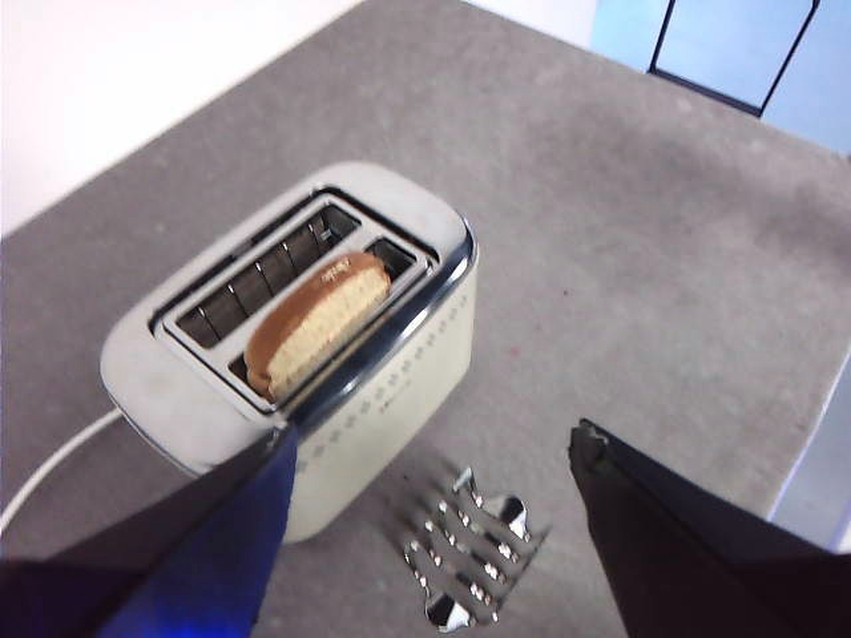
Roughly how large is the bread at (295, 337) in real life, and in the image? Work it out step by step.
Physical span: about 10.6 cm
Edge pixels: (248, 381), (379, 260)
Span in the image = sqrt((379 - 248)^2 + (381 - 260)^2) = 178 px
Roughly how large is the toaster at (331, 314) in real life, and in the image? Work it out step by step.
Physical span: about 25.0 cm
Edge pixels: (180, 466), (444, 202)
Span in the image = sqrt((444 - 180)^2 + (466 - 202)^2) = 373 px
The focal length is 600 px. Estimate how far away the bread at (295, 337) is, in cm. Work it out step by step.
Distance from the camera = focal length * physical span / span in the image = 600 * 10.6 / 178 = 35.7 cm
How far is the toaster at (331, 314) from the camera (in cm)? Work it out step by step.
Distance from the camera = focal length * physical span / span in the image = 600 * 25.0 / 373 = 40.2 cm
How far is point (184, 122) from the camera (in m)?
0.773
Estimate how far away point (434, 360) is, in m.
0.454
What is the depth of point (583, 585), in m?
0.469
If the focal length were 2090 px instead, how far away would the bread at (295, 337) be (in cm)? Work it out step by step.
Distance from the camera = focal length * physical span / span in the image = 2090 * 10.6 / 178 = 124.5 cm
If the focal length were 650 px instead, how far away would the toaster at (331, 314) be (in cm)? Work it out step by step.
Distance from the camera = focal length * physical span / span in the image = 650 * 25.0 / 373 = 43.6 cm
